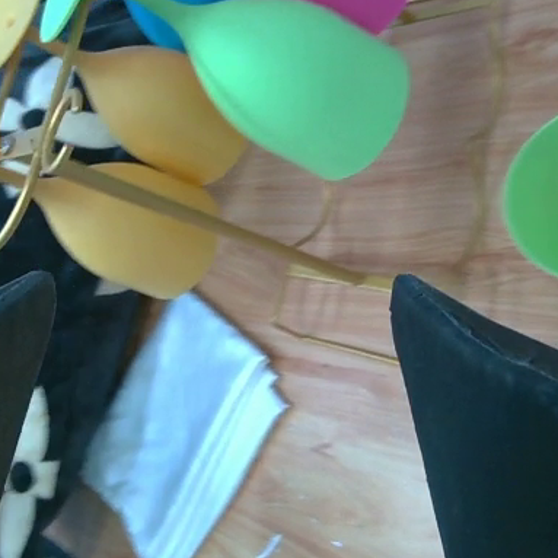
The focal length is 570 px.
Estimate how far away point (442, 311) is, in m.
0.115
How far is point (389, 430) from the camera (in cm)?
44.3
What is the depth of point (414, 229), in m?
0.480
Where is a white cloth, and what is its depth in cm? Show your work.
Position in the image: (195, 410)
Endpoints: (125, 526), (240, 333)
Apparent size = sqrt((240 - 125)^2 + (526 - 333)^2) = 225 px
Real size: about 23.0 cm
Depth = focal length * real size / apparent size = 570 * 23.0 / 225 = 58.3 cm
